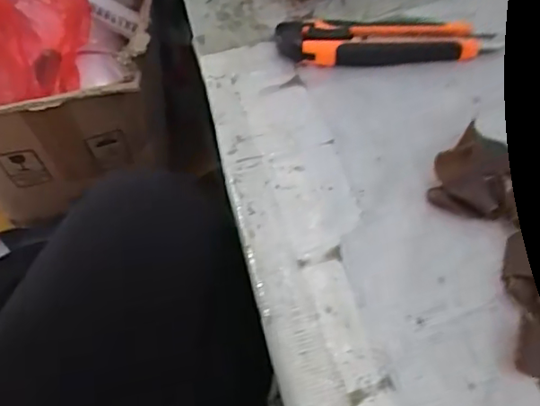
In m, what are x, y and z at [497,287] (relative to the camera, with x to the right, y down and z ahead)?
(0.120, 0.045, 0.303)

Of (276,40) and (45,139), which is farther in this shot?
(45,139)

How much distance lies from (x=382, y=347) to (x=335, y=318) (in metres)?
0.028

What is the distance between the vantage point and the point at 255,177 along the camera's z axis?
35.3cm

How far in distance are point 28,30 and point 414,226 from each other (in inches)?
21.88

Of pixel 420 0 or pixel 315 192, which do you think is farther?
pixel 420 0

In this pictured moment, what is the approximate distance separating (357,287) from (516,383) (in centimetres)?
8.8

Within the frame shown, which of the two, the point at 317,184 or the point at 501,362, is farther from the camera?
the point at 317,184

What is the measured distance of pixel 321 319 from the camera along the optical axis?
0.295 metres

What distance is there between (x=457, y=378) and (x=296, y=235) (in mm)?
111

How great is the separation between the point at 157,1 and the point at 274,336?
0.530m

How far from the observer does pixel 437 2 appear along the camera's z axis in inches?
17.83

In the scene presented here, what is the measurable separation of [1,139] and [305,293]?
0.411 meters

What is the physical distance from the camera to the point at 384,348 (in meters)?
0.285

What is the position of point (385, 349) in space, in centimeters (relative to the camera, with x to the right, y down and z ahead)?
(5.7, 7.3, 28.4)

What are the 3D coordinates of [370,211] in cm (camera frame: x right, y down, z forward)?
(5.9, 0.5, 33.8)

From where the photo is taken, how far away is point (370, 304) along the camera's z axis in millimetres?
299

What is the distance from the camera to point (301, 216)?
33.2 cm

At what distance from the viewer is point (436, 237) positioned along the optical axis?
1.066 feet

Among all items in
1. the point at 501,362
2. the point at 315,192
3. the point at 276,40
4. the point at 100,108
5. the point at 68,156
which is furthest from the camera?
the point at 68,156

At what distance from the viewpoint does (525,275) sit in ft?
0.970

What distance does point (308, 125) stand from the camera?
37.4 cm

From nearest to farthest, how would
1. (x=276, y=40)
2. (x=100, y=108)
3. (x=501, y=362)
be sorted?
(x=501, y=362) → (x=276, y=40) → (x=100, y=108)
